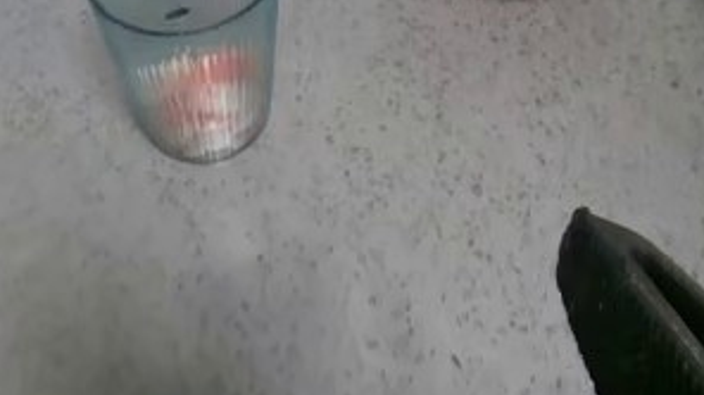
What distance is the spot at pixel (36, 229) from the camera at, in meters?
Answer:
0.373 m
Is the spot at pixel (510, 243) set back farther from the camera than the spot at pixel (610, 374)?
Answer:
yes
In the actual world, the spot at pixel (610, 374) is how far from the spot at pixel (591, 172), in meters?
Answer:
0.310 m
